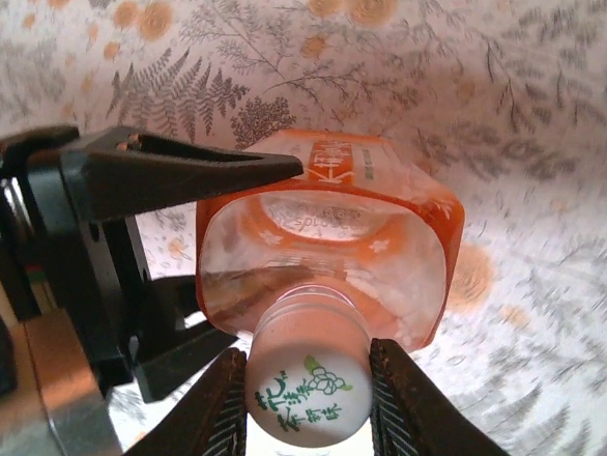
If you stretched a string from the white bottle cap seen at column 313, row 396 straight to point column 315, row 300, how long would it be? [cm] 2.3
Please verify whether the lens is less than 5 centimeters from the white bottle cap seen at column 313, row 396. no
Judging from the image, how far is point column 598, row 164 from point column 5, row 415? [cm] 31.3
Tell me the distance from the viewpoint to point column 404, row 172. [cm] 15.8
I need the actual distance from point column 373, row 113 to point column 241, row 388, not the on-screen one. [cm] 25.9
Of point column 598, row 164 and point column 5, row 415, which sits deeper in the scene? point column 598, row 164
